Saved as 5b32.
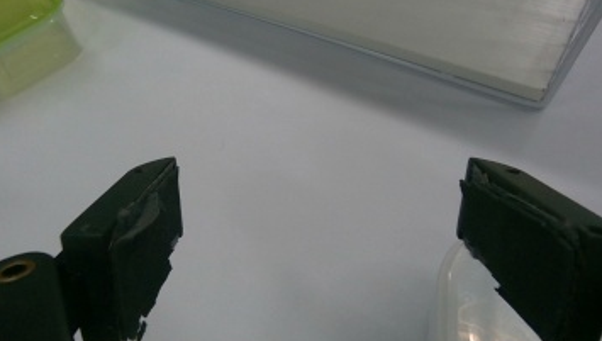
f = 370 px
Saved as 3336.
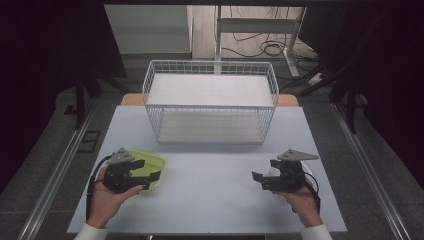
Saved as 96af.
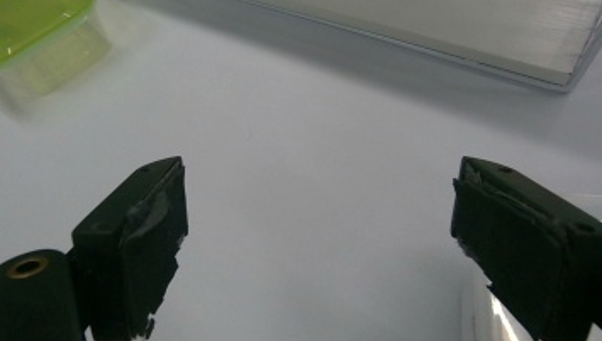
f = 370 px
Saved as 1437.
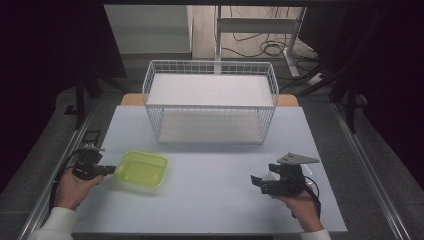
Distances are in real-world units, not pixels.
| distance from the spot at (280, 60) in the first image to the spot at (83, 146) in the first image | 16.2 centimetres |
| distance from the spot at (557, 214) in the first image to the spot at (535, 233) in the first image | 0.5 centimetres |
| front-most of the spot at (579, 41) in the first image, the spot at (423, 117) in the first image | the spot at (579, 41) in the first image |
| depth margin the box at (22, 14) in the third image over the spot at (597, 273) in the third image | 24.2 centimetres |
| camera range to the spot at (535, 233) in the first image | 7.2 centimetres |
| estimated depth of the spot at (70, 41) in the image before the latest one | 35.6 centimetres |
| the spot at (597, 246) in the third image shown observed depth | 6.4 centimetres |
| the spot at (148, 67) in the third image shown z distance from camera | 31.6 centimetres |
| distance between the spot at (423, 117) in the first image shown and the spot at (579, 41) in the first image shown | 8.7 centimetres |
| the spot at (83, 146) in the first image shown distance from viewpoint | 26.6 centimetres |
